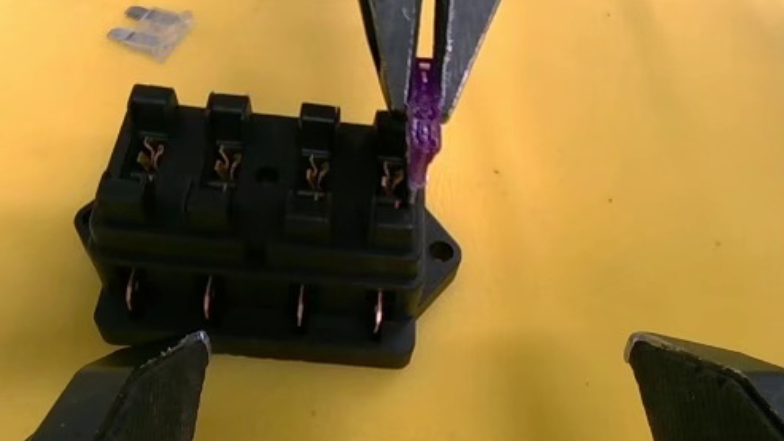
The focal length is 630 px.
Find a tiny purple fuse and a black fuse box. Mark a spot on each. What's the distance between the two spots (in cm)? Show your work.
Tiny purple fuse: pixel (425, 89), depth ≈ 10.4 cm
Black fuse box: pixel (269, 233), depth ≈ 11.5 cm
Offset in the image plane ≈ 3.5 cm
Depth offset = 11.5 - 10.4 = 1.1 cm
Straight-line distance = √(offset in the image plane² + depth offset²) = √(3.5² + 1.1²) = 3.7 cm
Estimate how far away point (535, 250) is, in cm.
15.3
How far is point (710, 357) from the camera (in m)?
0.084
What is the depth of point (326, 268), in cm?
11.7
